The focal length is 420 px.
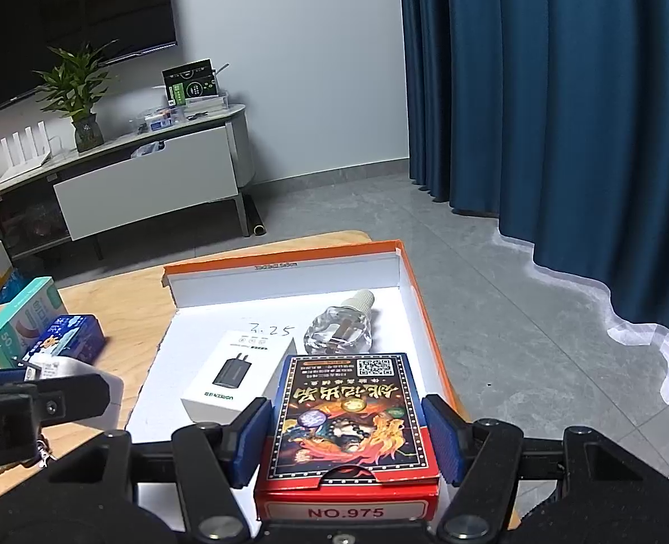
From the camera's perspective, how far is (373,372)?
155 millimetres

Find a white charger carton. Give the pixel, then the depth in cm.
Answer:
(235, 374), 27.5 cm

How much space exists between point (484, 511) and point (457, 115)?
1.41 m

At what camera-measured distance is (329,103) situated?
166.4 cm

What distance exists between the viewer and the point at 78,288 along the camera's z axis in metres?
0.49

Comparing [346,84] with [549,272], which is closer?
[549,272]

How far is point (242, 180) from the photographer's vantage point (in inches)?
53.71

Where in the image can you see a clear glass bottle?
(339, 332)

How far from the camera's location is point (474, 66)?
1176 mm

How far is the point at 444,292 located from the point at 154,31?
137.9cm

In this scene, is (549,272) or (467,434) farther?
(549,272)

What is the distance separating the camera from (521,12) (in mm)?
907

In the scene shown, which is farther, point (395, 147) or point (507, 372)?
point (395, 147)

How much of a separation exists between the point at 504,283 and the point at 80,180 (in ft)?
4.28

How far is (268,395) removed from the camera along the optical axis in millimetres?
265

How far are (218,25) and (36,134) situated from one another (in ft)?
2.75

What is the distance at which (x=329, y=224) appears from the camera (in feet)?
4.93

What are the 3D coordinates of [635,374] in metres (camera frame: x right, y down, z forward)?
(0.655, 0.210, 0.725)

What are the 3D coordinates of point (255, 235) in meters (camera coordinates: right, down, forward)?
(-0.280, -0.134, 1.486)
